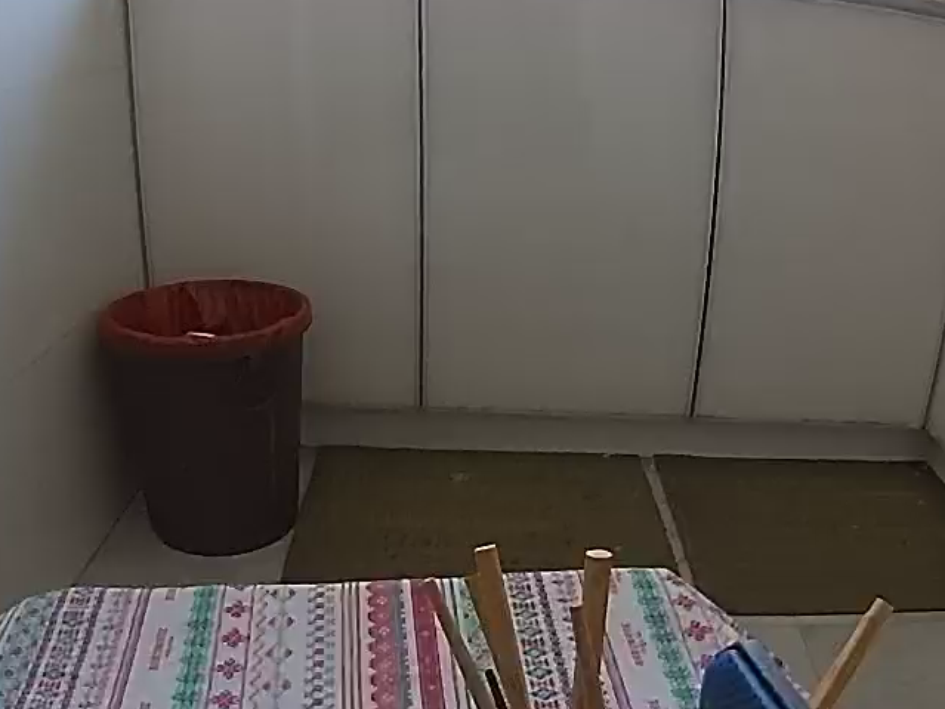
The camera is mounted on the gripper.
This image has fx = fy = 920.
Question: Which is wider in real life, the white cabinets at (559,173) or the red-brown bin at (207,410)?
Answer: white cabinets

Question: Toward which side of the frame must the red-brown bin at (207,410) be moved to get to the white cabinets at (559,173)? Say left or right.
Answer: right

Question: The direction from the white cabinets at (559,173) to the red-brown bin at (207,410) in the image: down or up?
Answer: down

